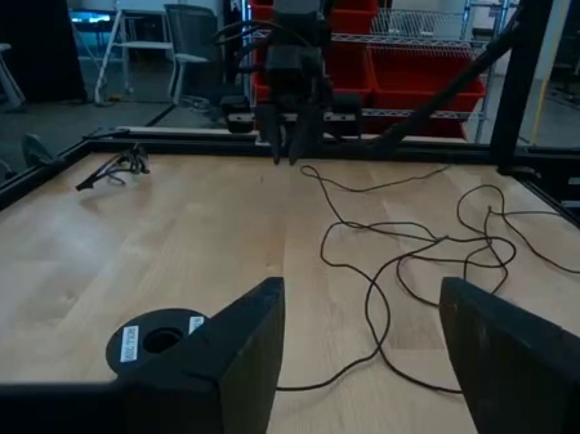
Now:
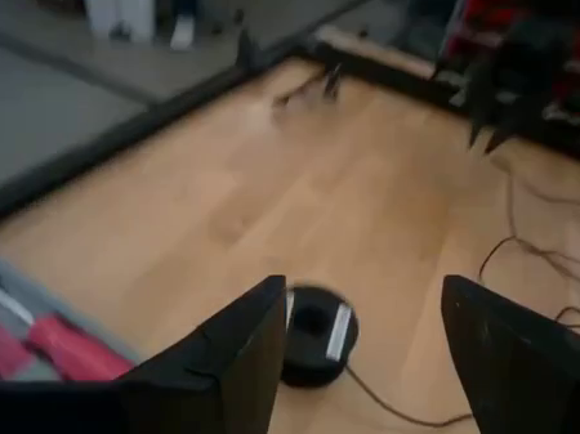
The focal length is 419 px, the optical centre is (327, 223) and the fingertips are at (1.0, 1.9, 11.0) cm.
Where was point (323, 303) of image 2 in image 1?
[172, 318]
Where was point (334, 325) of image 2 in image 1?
[188, 330]
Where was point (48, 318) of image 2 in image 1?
out of view
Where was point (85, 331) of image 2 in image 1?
out of view
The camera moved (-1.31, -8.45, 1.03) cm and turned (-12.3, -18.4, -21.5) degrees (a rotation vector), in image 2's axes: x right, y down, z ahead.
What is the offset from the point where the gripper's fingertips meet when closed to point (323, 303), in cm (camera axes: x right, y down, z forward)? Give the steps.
Same point in image 1: (172, 318)
Lens distortion: small
Corrected for the turn = (172, 318) rotated by (12.3, 18.4, 21.5) degrees = (306, 190)
Parallax in y = 190 - 303 = -113 px
Pixels from centre = 190 - 223 = -33 px
Depth = (focal length · move down - pixels from centre · move ahead) / parallax = (419 · (-8.45) - (-33) · 1.03) / (-113) = (-3540.55 - (-33.99)) / (-113) = -3506.56 / (-113) = 31.0 cm
Right of the camera = (x - centre x) · depth / focal length = (323 - 327) · 31.0 / 419 = -0.3 cm
Down from the camera = (y - centre y) · depth / focal length = (303 - 223) · 31.0 / 419 = 5.9 cm
From the fingertips = (right, down, depth) - fingertips = (-0.3, 5.9, 31.0) - (1.0, 1.9, 11.0) = (-1.3, 4.0, 20.0) cm
If I closed now, would that point be between the fingertips? no
